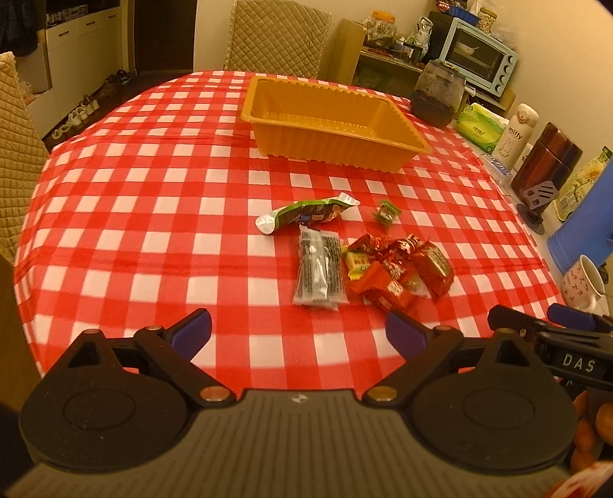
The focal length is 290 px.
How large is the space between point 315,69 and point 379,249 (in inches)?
46.75

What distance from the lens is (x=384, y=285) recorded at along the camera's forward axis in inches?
10.22

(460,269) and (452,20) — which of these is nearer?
(460,269)

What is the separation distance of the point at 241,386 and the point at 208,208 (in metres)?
0.202

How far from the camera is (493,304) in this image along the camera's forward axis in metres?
0.300

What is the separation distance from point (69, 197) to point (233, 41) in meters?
1.093

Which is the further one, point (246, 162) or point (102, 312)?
point (246, 162)

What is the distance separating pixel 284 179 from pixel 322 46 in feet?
3.547

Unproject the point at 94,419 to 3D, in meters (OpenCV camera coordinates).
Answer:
(-0.045, 0.039, 0.041)

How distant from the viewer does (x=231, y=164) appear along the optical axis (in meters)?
0.378

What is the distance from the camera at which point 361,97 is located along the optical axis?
499 millimetres

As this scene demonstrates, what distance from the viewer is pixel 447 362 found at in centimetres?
7.5

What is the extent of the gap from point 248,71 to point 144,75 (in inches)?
90.45

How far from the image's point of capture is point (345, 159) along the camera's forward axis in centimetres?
40.8

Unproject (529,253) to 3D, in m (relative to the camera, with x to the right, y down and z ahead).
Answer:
(0.413, 0.020, 0.388)

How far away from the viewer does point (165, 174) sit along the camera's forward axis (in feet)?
1.130

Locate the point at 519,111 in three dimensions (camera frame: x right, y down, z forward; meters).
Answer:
(0.528, -0.313, 0.476)

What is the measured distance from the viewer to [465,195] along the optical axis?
1.478 feet

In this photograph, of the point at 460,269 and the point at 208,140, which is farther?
the point at 208,140

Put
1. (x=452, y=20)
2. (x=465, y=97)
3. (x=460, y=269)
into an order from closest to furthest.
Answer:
(x=460, y=269), (x=452, y=20), (x=465, y=97)

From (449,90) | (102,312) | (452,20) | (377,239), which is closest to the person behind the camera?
(102,312)

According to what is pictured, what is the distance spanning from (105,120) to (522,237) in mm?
812

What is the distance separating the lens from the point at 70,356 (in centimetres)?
6.4
